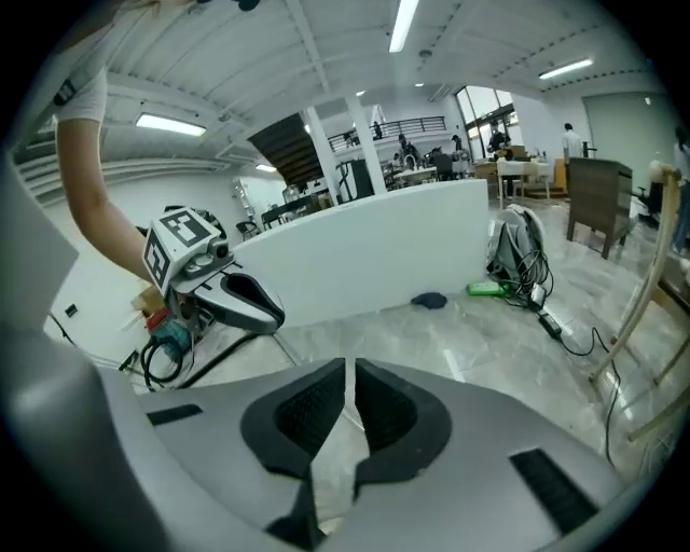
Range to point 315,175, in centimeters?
375.3

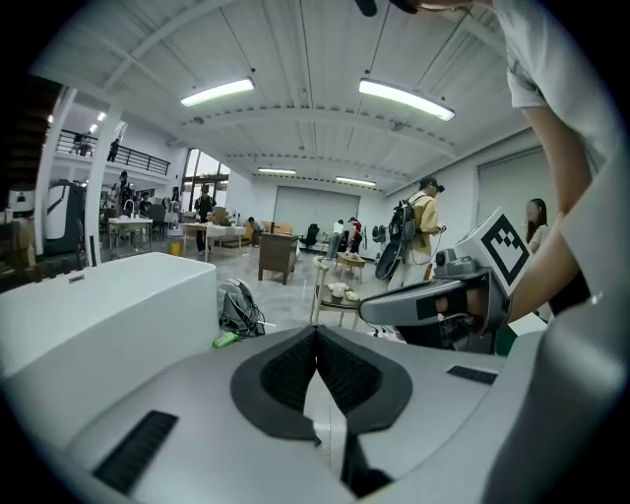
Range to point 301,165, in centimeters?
381.4

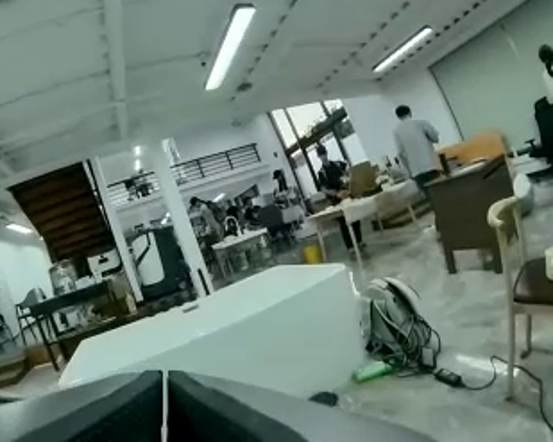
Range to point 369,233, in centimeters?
502.5

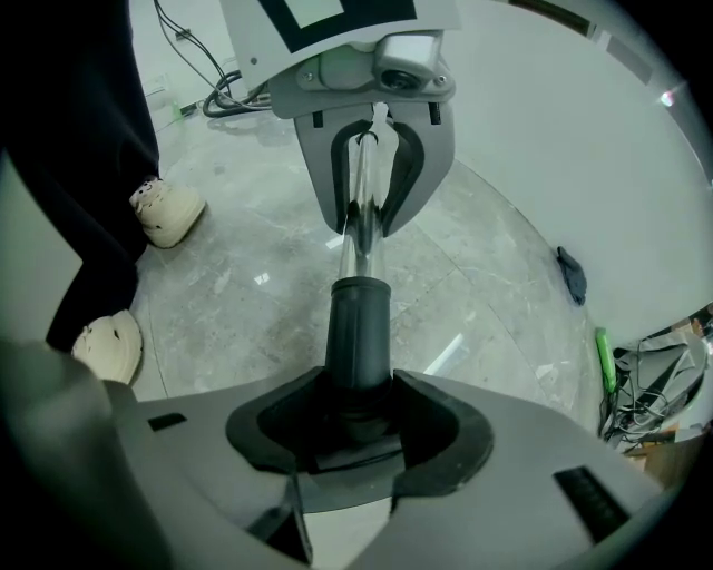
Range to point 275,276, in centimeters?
18.2

